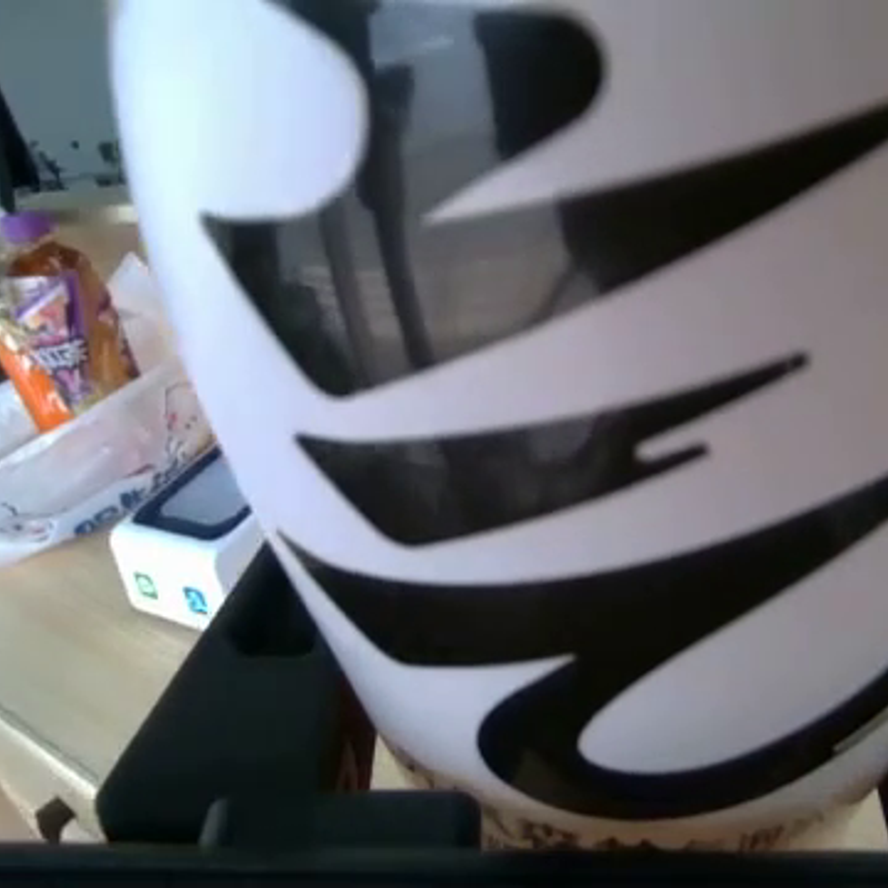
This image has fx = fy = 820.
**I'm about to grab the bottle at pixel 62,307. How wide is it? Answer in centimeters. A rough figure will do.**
My estimate is 7 cm.

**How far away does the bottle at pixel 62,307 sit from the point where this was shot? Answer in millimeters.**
Roughly 586 mm.

